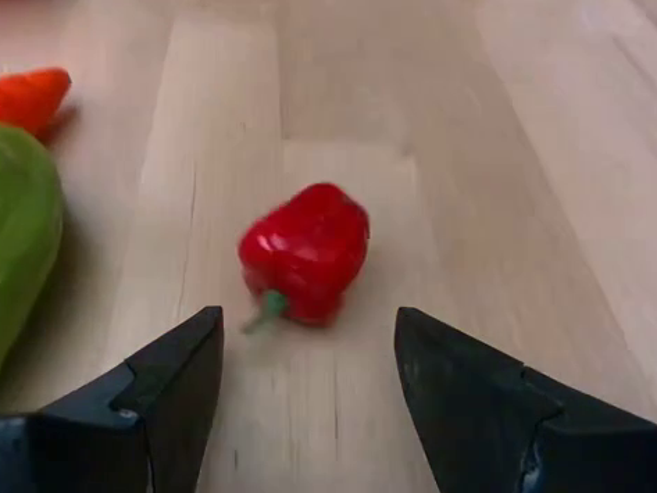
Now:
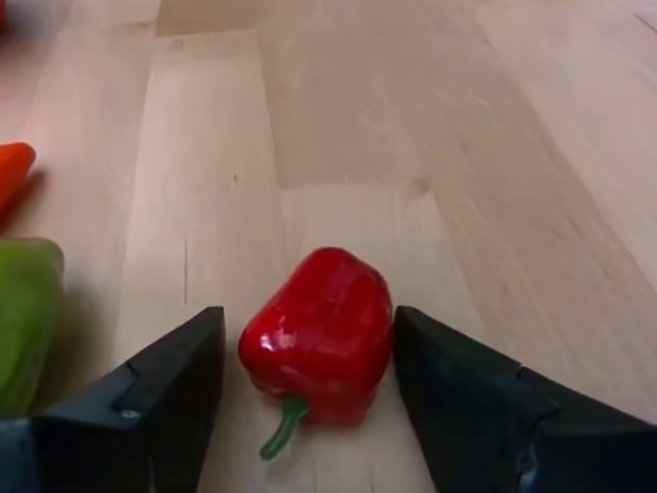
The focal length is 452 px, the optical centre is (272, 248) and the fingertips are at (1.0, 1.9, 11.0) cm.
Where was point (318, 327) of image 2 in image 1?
[306, 238]
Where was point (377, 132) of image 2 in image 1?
[373, 104]
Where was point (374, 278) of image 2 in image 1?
[358, 210]
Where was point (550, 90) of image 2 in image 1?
[530, 91]
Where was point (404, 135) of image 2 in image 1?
[397, 110]
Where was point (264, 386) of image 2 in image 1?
[254, 279]
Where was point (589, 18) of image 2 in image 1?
[572, 34]
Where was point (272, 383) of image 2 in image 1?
[261, 276]
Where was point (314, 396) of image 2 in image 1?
[294, 292]
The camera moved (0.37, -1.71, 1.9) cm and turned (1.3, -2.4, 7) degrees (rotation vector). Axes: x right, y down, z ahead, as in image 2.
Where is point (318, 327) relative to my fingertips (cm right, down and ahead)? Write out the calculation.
Same point in image 1: (306, 238)
Lens distortion: small
Corrected for the turn = (306, 238) rotated by (-1.3, 2.4, -7) degrees = (324, 243)
Shift in y = 243 − 327 = -84 px
Pixels from centre = 243 − 248 = -5 px
Depth = (focal length × move down − pixels from centre × move ahead) ÷ shift = (452 × (-1.71) − (-5) × 1.9) ÷ (-84) = (-772.92 − (-9.5)) ÷ (-84) = -763.42 ÷ (-84) = 9.1 cm
Right of the camera = (x − centre x) × depth ÷ focal length = (318 − 272) × 9.1 ÷ 452 = 0.9 cm
Down from the camera = (y − centre y) × depth ÷ focal length = (327 − 248) × 9.1 ÷ 452 = 1.6 cm
From the fingertips = (right, down, depth) − fingertips = (0.9, 1.6, 9.1) − (1.0, 1.9, 11.0) = (-0.1, -0.3, -1.9) cm
Between the fingers? yes
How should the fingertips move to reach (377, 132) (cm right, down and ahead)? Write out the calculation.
Same point in image 1: (373, 104)
Lens distortion: small
Corrected for the turn = (373, 104) rotated by (-1.3, 2.4, -7) degrees = (374, 102)
Shift in y = 102 − 132 = -30 px
Pixels from centre = 102 − 248 = -146 px
Depth = (focal length × move down − pixels from centre × move ahead) ÷ shift = (452 × (-1.71) − (-146) × 1.9) ÷ (-30) = (-772.92 − (-277.4)) ÷ (-30) = -495.52 ÷ (-30) = 16.5 cm
Right of the camera = (x − centre x) × depth ÷ focal length = (377 − 272) × 16.5 ÷ 452 = 3.8 cm
Down from the camera = (y − centre y) × depth ÷ focal length = (132 − 248) × 16.5 ÷ 452 = -4.2 cm
From the fingertips = (right, down, depth) − fingertips = (3.8, -4.2, 16.5) − (1.0, 1.9, 11.0) = (2.8, -6.1, 5.5) cm
Between the fingers? no
